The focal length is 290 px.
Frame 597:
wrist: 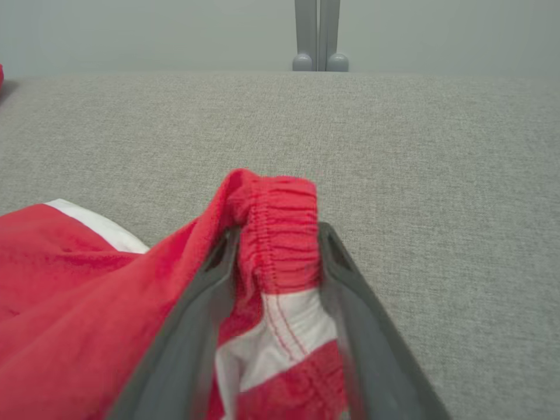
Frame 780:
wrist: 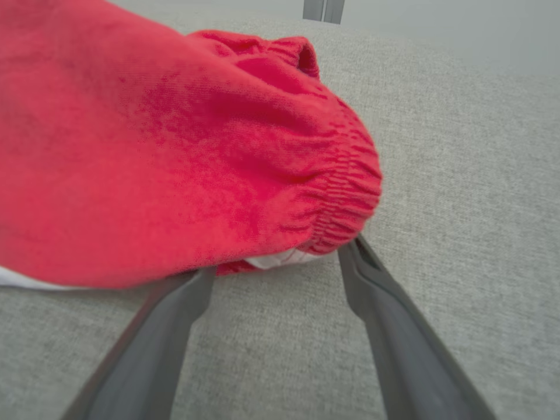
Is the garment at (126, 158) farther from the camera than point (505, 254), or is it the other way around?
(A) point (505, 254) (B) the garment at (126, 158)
(A) point (505, 254)
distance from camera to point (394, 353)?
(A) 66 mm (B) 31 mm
(A) 66 mm
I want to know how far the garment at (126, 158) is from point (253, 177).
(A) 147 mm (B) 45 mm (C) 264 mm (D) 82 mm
(B) 45 mm
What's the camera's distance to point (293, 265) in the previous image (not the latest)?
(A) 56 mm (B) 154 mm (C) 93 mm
(C) 93 mm
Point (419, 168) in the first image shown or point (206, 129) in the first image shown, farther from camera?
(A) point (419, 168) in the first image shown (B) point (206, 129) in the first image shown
(B) point (206, 129) in the first image shown
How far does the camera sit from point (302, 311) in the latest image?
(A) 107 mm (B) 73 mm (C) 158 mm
(A) 107 mm
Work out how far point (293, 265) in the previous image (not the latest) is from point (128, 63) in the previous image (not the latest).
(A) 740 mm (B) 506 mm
(A) 740 mm
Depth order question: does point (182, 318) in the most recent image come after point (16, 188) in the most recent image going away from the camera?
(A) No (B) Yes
(A) No
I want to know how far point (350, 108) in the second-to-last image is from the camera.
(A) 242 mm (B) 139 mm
(A) 242 mm
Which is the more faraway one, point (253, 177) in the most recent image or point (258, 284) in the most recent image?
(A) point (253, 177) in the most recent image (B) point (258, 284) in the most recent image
(B) point (258, 284) in the most recent image
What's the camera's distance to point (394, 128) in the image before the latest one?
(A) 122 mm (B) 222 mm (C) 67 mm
(B) 222 mm
